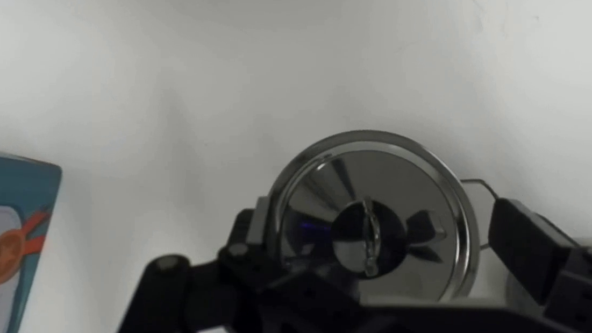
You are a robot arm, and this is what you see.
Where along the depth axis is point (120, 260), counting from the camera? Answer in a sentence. Its depth is about 24.6 centimeters.
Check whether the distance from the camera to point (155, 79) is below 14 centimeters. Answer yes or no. No.
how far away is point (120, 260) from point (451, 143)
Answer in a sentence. They're about 22.0 centimeters apart.
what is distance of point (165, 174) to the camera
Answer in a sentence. It's about 25.0 centimeters away.
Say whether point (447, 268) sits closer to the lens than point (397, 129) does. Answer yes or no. Yes.
